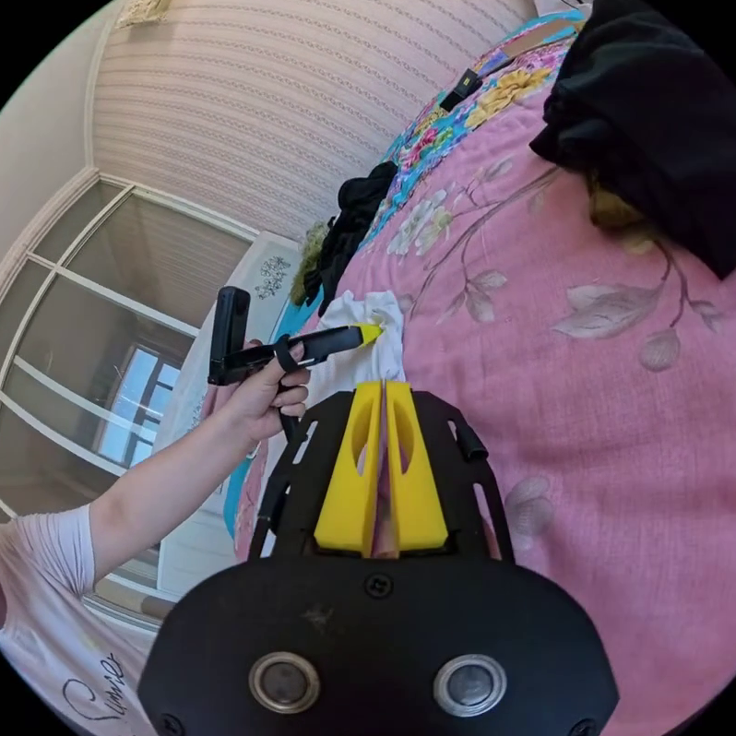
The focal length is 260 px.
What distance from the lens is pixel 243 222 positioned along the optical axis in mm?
1510

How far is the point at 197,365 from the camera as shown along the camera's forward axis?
1.16 meters

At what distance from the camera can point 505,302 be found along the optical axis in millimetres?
135

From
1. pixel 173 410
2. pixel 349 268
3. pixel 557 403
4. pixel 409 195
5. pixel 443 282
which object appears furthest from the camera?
pixel 173 410

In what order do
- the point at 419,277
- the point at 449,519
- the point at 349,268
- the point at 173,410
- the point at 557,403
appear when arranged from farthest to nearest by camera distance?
1. the point at 173,410
2. the point at 349,268
3. the point at 419,277
4. the point at 557,403
5. the point at 449,519

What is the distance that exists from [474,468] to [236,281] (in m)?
1.62

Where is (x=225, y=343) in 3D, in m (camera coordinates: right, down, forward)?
(-0.144, -0.026, 0.239)

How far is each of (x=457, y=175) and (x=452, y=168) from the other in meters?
0.04

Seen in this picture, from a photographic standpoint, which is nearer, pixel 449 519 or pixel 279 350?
pixel 449 519

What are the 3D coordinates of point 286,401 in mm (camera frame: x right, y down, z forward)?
(-84, 34, 257)

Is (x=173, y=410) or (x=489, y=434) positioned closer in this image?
(x=489, y=434)

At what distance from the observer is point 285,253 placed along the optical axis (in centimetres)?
154.4

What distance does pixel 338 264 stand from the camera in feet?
1.83

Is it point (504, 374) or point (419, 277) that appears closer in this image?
point (504, 374)

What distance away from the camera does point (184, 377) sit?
1118mm

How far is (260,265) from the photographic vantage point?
145.3cm

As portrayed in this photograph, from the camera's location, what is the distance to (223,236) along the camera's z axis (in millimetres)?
1552

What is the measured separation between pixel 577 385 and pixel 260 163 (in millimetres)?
1716

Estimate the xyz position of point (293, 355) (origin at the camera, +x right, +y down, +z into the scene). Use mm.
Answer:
(-69, -12, 235)

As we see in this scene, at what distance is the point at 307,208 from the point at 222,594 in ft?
5.69

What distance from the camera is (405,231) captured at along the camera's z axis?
1.017ft

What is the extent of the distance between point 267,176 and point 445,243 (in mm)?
1563

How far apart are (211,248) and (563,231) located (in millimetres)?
1995
